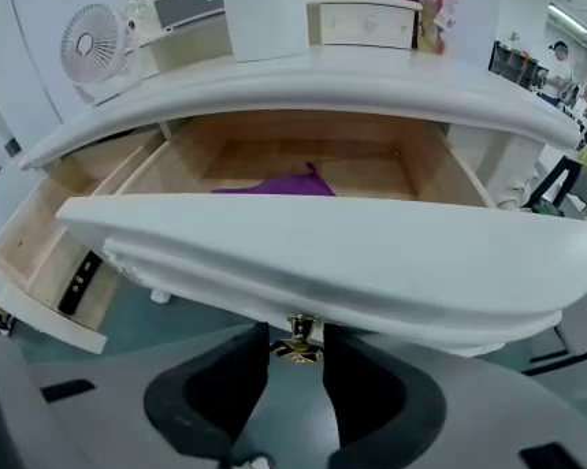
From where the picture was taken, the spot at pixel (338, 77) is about 123 mm away.
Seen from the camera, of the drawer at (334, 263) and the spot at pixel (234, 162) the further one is the spot at pixel (234, 162).
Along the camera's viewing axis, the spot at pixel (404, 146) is 255 mm out.
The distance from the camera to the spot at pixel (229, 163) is 297 mm.
